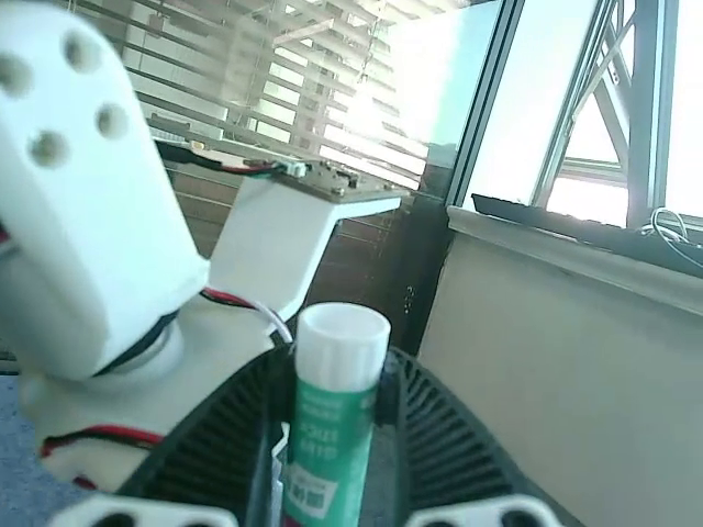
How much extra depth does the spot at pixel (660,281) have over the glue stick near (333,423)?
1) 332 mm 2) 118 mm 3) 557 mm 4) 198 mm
1)
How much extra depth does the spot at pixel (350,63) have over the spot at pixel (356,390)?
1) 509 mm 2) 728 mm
1)
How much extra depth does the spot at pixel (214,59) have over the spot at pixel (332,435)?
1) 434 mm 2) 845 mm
1)
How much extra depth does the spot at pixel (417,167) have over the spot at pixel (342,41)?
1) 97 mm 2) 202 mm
1)
